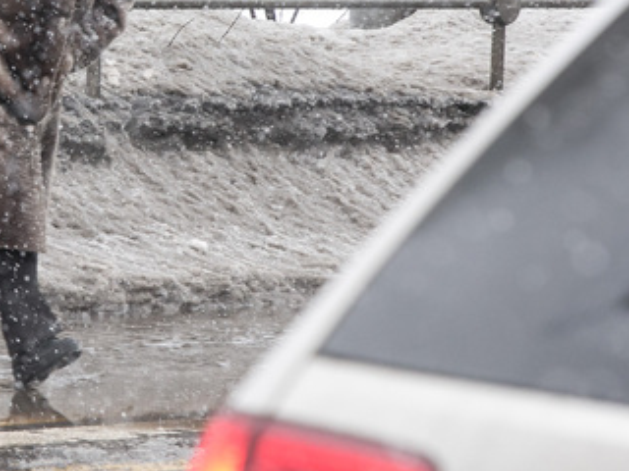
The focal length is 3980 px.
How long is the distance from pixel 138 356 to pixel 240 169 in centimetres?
383

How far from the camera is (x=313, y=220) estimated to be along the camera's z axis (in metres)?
15.8

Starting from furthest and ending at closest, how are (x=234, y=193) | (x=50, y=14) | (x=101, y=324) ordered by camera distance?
1. (x=234, y=193)
2. (x=101, y=324)
3. (x=50, y=14)

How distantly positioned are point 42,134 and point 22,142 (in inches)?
12.8

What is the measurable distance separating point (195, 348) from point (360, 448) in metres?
9.10

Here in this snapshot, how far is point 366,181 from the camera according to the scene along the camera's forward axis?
54.0 ft

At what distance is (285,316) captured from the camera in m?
13.7

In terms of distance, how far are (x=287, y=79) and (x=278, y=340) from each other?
4.00m

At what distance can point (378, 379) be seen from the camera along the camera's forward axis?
340 cm

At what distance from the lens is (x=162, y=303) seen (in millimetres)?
13633

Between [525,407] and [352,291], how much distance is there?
28 centimetres

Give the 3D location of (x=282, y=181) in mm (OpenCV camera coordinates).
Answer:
(-130, -217, 16005)

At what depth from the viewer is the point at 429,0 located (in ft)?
54.5

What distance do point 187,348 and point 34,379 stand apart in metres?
1.48

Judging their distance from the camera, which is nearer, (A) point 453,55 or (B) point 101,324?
(B) point 101,324

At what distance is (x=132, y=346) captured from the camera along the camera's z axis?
12.4 meters

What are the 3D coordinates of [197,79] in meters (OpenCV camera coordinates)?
(-0.48, -0.64, 16.17)

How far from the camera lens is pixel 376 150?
55.3 feet

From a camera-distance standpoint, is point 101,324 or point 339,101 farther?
point 339,101

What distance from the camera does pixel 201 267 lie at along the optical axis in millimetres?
14221

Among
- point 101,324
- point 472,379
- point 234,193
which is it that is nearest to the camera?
point 472,379

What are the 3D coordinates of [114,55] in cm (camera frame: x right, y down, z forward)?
(-81, -73, 1606)

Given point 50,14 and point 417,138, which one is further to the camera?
point 417,138
